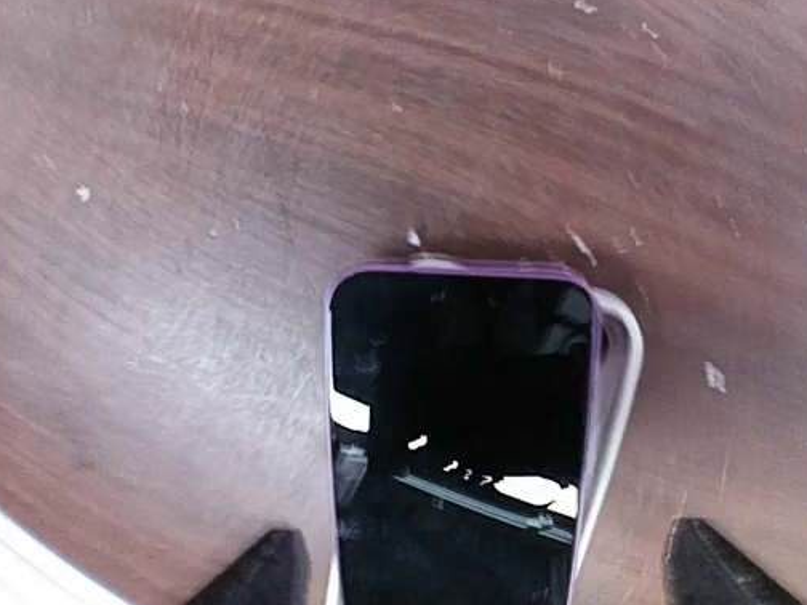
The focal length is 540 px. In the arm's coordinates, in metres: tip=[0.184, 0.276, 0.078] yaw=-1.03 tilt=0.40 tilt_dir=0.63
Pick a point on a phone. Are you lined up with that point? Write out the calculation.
Phone: at (463, 372)
Going straight down, the gripper lands at: (492, 469)
Offset right in the picture: about -0.007 m
Offset up in the picture: about 0.027 m
Picture right, in the arm's axes = (cos(yaw), sin(yaw)) = (cos(-1.03), sin(-1.03)) = (0.515, -0.857)
Picture up, in the arm's axes = (-sin(yaw), cos(yaw)) = (0.857, 0.515)
Move = offset right * picture right + offset up * picture up = -0.007 * (0.515, -0.857) + 0.027 * (0.857, 0.515) = (0.020, 0.020) m
Goal = tip + move = (0.184, 0.276) + (0.020, 0.020) = (0.204, 0.296) m
Length of the move = sqrt(0.020^2 + 0.020^2) = 0.028 m
Lined up (within 0.02 m)? 0.028 >= 0.02, so no
